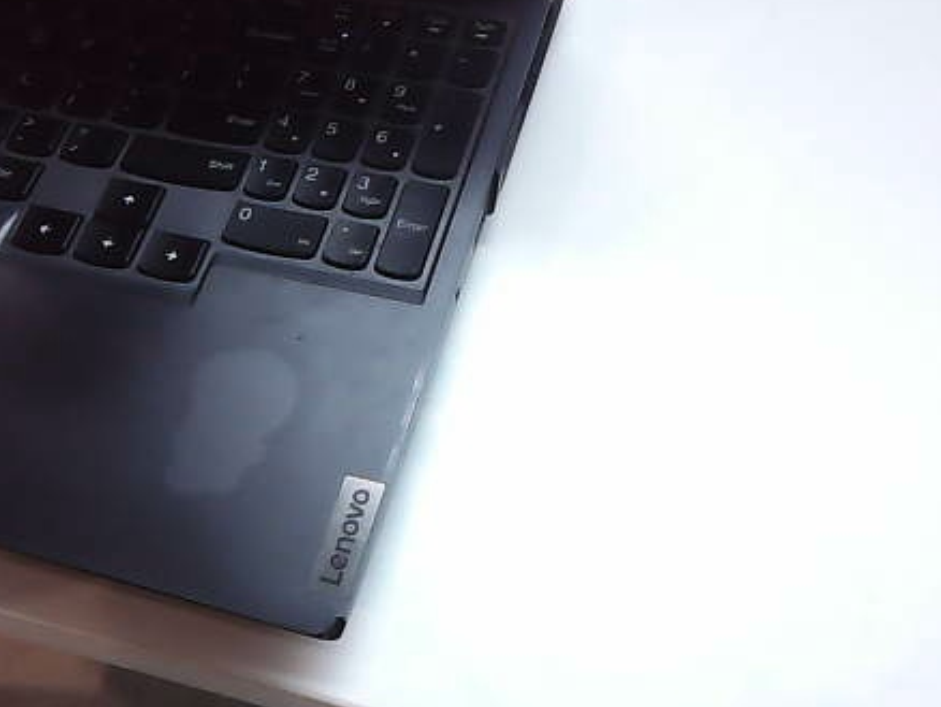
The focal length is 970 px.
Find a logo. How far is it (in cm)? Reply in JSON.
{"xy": [362, 495], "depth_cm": 24.0}
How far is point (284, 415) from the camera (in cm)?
25.4
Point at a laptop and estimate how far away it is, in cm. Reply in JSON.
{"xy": [65, 267], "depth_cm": 28.4}
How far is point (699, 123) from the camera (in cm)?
30.8
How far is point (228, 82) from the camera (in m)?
0.313
